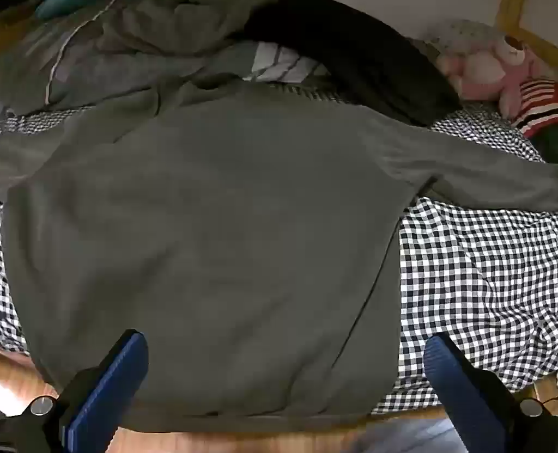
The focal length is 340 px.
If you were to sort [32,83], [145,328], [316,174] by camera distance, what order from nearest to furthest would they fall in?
[145,328], [316,174], [32,83]

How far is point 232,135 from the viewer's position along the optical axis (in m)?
0.480

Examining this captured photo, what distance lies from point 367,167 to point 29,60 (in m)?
0.855

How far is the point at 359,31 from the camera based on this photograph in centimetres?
59.0

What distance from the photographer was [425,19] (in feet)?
3.742

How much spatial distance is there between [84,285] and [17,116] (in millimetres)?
612

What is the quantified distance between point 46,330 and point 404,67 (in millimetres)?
730

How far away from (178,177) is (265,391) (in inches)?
11.18

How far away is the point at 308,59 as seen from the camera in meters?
0.682

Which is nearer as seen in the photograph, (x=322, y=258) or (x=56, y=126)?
(x=322, y=258)

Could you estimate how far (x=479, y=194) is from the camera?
43.9 cm

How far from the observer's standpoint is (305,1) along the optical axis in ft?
2.010

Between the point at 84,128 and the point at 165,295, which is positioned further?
the point at 84,128

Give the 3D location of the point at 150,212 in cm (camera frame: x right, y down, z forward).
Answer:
(-15.7, -1.9, 39.1)

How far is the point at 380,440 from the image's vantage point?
1.428 ft

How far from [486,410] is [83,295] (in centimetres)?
38.8

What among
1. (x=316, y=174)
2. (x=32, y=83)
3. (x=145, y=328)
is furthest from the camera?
(x=32, y=83)

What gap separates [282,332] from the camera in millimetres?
344

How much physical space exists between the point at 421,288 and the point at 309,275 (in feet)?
0.443

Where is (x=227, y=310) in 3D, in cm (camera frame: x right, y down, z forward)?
(-5.5, 8.9, 34.8)

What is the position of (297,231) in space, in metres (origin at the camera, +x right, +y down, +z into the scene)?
(0.021, 0.005, 0.394)

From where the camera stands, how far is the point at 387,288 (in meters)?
0.364

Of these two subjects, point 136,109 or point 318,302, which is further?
point 136,109
